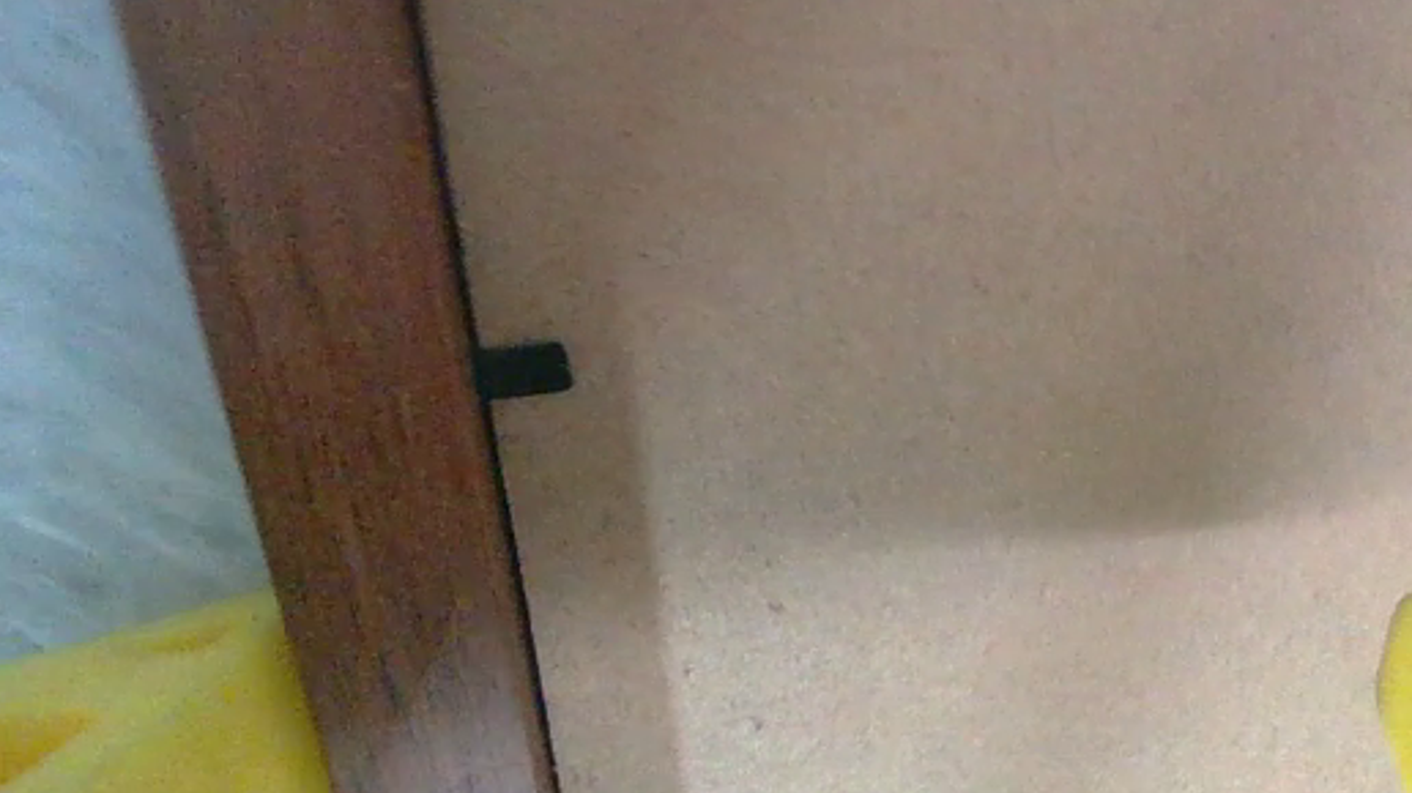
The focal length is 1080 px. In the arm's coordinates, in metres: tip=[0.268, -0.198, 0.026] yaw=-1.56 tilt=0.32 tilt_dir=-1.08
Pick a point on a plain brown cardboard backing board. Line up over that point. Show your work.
Plain brown cardboard backing board: at (1082, 77)
Going straight down, the gripper lands at: (845, 573)
Gap right in the image ~ 0.022 m
Gap up in the image ~ 0.048 m
Image right, in the arm's axes = (cos(yaw), sin(yaw)) = (cos(-1.56), sin(-1.56)) = (0.011, -1.000)
Image up, in the arm's axes = (-sin(yaw), cos(yaw)) = (1.000, 0.011)
Move = gap right * image right + gap up * image up = 0.022 * (0.011, -1.000) + 0.048 * (1.000, 0.011) = (0.048, -0.021) m
New position = tip + move = (0.268, -0.198) + (0.048, -0.021) = (0.316, -0.219) m
Length of the move = sqrt(0.048**2 + (-0.021)**2) = 0.052 m
Already lined up (within 0.02 m)? 0.052 >= 0.02, so no
